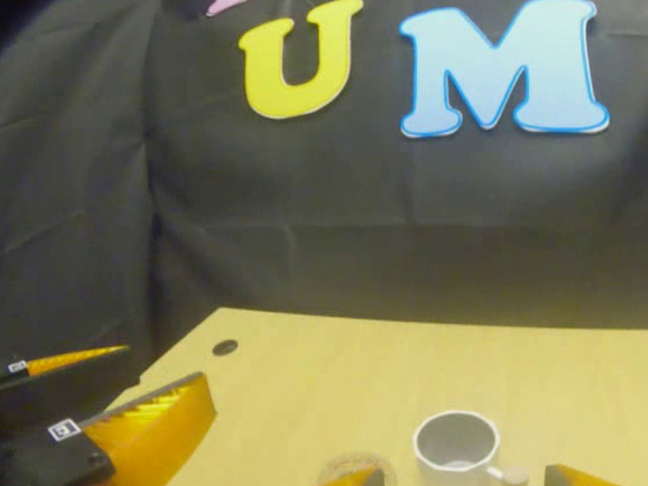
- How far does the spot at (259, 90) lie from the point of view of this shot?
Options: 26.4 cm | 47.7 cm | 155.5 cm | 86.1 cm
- 86.1 cm
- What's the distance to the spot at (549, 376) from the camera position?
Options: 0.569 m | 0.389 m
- 0.389 m
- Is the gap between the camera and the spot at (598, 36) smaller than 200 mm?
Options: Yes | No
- No
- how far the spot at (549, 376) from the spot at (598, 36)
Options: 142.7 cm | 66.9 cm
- 66.9 cm
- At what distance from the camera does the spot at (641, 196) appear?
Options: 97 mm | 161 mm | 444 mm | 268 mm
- 444 mm
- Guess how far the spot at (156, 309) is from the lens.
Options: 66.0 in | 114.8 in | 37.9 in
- 37.9 in
